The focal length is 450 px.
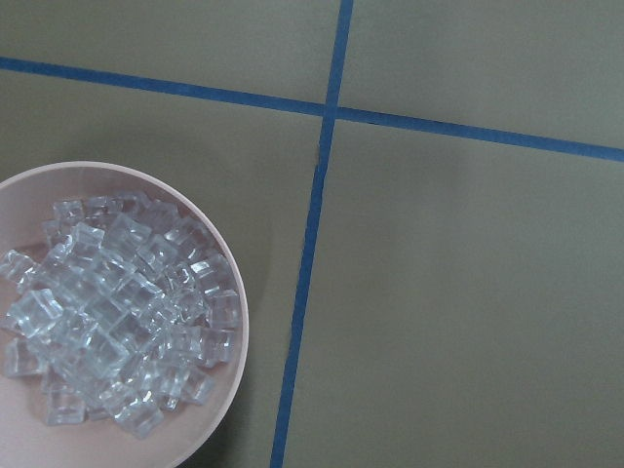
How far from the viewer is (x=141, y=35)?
1.216 feet

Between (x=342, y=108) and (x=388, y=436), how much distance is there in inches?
10.72

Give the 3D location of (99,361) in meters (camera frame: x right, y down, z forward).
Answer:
(-0.149, 0.090, 0.314)

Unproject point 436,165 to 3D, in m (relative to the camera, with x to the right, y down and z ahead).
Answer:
(0.101, -0.055, 0.372)

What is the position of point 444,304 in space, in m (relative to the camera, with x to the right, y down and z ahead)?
(0.108, 0.059, 0.372)

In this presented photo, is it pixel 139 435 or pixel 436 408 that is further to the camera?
pixel 436 408

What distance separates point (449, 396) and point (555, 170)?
8.11 inches

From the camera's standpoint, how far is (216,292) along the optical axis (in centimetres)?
31.5

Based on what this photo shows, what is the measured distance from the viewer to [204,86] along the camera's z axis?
0.371 meters

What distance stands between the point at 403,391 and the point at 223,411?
16.1 cm

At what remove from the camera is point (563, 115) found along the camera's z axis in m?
0.372

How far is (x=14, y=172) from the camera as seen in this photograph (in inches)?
14.56

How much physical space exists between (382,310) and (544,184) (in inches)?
6.67

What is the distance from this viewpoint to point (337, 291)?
371 mm

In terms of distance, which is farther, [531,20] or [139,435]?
[531,20]

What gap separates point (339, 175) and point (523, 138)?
0.154 meters

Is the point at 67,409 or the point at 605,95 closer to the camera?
the point at 67,409

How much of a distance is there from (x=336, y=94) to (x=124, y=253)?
207 millimetres

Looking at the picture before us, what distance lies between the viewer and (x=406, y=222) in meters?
0.372

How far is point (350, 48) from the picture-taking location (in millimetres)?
371

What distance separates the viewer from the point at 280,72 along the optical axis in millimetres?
371
